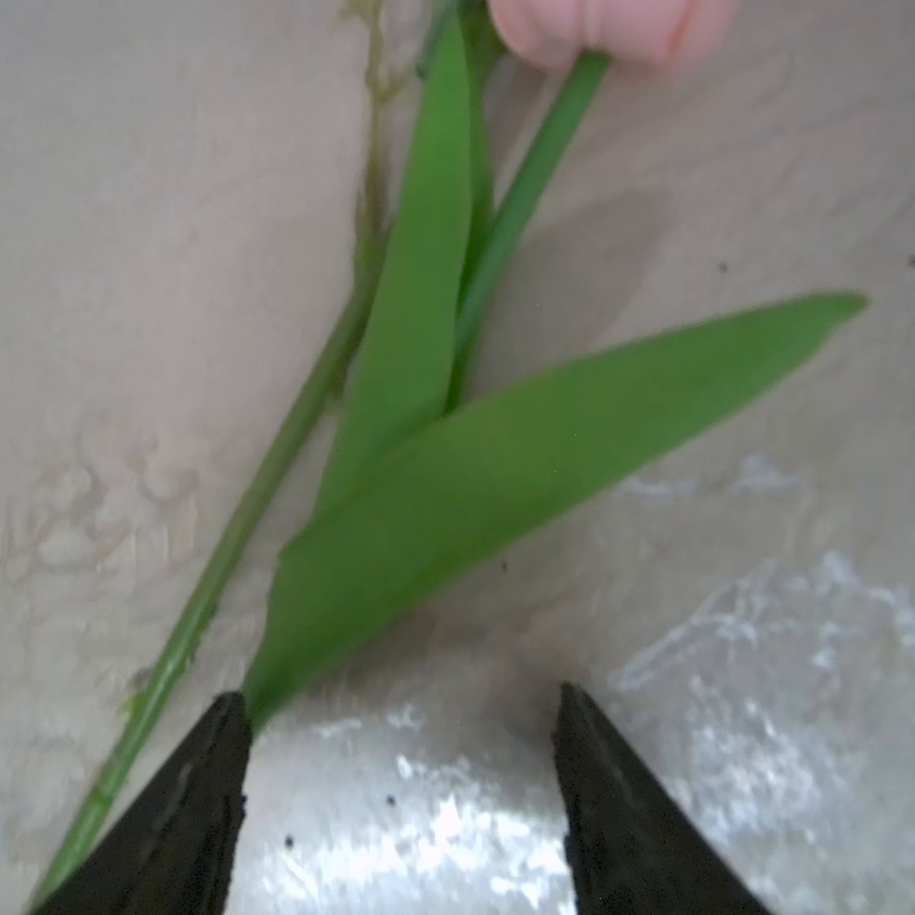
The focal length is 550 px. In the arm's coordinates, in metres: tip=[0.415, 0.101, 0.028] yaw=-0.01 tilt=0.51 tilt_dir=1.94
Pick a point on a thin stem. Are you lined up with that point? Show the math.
Thin stem: pixel (222, 561)
Where the gripper would land: (406, 705)
Error right in the picture ≈ -0.037 m
Error up in the picture ≈ 0.024 m
Picture right, in the arm's axes = (cos(yaw), sin(yaw)) = (cos(-0.01), sin(-0.01)) = (1.000, -0.010)
Picture up, in the arm's axes = (-sin(yaw), cos(yaw)) = (0.010, 1.000)
Move = error right × picture right + error up × picture up = -0.037 × (1.000, -0.010) + 0.024 × (0.010, 1.000) = (-0.037, 0.024) m
New position = tip + move = (0.415, 0.101) + (-0.037, 0.024) = (0.378, 0.125) m
Length of the move = √((-0.037)² + 0.024²) = 0.044 m
Lined up (within 0.02 m)? 0.044 ≥ 0.02, so no
